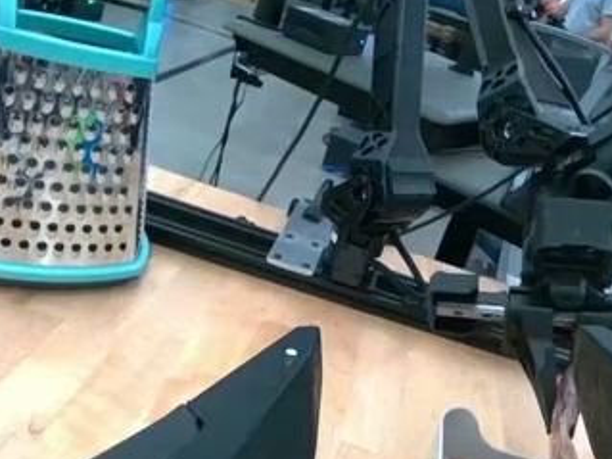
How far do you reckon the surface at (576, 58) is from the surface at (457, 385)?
1.186 m
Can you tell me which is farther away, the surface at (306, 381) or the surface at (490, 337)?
The surface at (490, 337)
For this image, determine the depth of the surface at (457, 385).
0.569 m
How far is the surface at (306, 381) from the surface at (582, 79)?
1.601 m
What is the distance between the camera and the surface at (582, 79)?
1.479 m
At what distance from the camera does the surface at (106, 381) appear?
0.471 m
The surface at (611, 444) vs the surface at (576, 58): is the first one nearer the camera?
Yep
